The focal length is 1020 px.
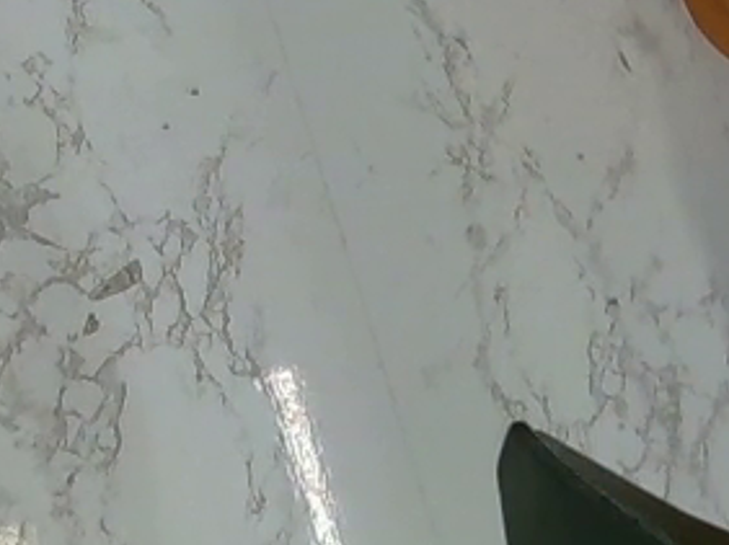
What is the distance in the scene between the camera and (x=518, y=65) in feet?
1.826

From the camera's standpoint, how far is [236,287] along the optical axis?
1.369ft

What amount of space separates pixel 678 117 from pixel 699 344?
0.451 feet

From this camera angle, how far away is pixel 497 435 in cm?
48.6

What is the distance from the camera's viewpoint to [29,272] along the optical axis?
36.4 cm

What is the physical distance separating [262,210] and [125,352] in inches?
3.62

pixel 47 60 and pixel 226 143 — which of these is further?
pixel 226 143

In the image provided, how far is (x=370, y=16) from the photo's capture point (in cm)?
50.0

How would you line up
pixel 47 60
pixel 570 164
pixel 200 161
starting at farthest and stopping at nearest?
1. pixel 570 164
2. pixel 200 161
3. pixel 47 60

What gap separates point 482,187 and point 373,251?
8.2 centimetres

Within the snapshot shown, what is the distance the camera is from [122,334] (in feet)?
1.250

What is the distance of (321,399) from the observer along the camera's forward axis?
0.430 metres

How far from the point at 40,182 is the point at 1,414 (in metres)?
0.090

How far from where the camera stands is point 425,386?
0.466 metres

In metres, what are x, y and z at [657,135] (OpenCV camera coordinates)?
(0.166, -0.078, 0.617)

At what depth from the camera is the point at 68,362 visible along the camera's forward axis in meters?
0.365

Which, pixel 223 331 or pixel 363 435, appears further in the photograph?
pixel 363 435

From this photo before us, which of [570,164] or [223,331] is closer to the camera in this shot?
[223,331]

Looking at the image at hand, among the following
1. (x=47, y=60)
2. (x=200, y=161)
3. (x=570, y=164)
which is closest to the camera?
(x=47, y=60)

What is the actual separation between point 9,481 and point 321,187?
0.630ft

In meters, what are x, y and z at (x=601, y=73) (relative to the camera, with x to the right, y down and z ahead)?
(0.130, -0.111, 0.599)

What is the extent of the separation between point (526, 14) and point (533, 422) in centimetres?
22.2

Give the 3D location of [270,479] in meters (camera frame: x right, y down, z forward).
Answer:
(-0.039, 0.084, 0.406)
